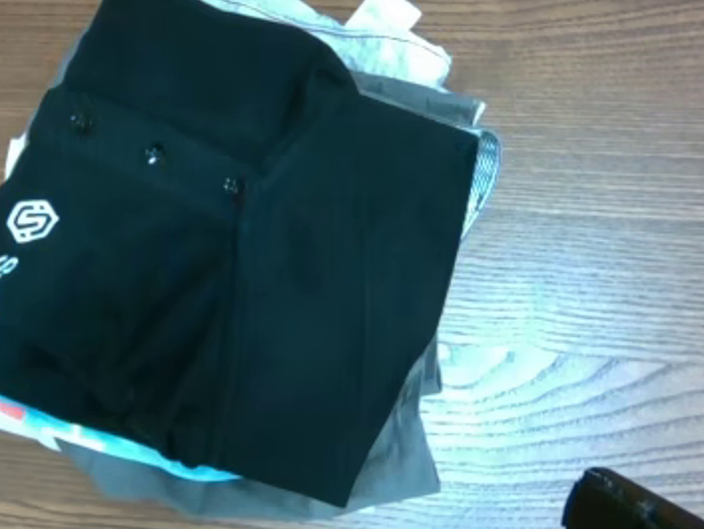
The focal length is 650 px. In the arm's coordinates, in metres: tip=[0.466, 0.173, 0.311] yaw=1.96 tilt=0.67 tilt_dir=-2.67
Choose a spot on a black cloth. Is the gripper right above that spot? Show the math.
Black cloth: pixel (210, 322)
Where the gripper would land: (289, 432)
Error right in the image: about -0.035 m
Error up in the image: about 0.047 m
Image right, in the arm's axes = (cos(yaw), sin(yaw)) = (cos(1.96), sin(1.96)) = (-0.379, 0.925)
Image up, in the arm's axes = (-sin(yaw), cos(yaw)) = (-0.925, -0.379)
Move = error right * image right + error up * image up = -0.035 * (-0.379, 0.925) + 0.047 * (-0.925, -0.379) = (-0.030, -0.050) m
Target = tip + move = (0.466, 0.173) + (-0.030, -0.050) = (0.436, 0.123) m
Distance to move = sqrt((-0.030)^2 + (-0.050)^2) = 0.058 m
Lined up (within 0.02 m)? 0.058 >= 0.02, so no
